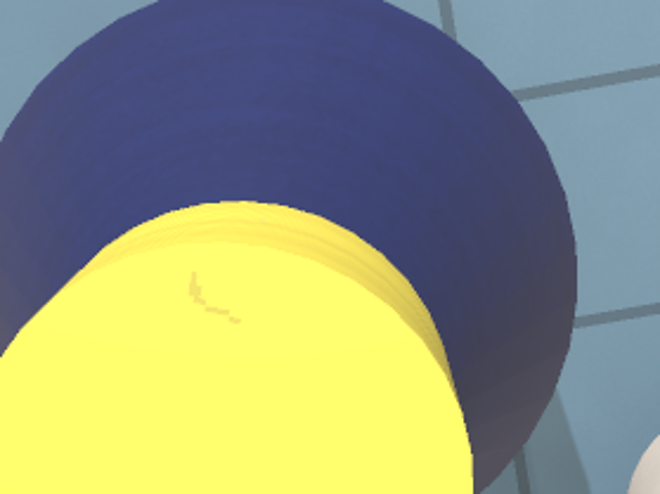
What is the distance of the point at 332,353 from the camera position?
0.062 m

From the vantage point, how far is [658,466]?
0.693ft

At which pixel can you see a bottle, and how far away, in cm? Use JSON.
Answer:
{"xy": [256, 351], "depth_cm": 6.2}

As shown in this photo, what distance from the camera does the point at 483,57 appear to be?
0.206 m

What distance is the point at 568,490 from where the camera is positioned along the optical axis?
22.5 centimetres
